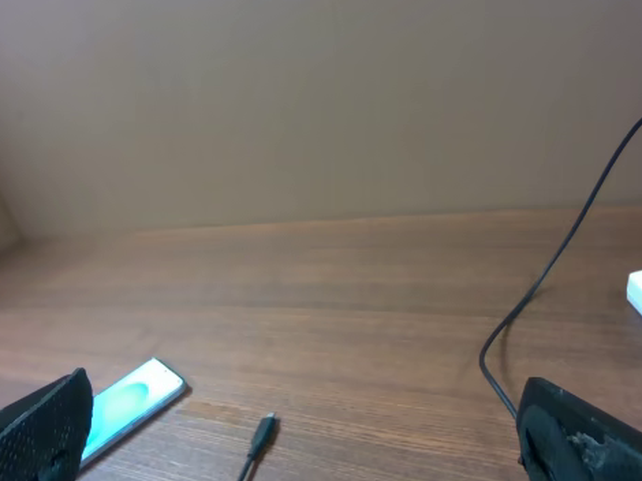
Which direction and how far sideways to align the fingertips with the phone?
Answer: Left by 14.4 centimeters
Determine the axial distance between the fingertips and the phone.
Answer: 23.9 centimeters
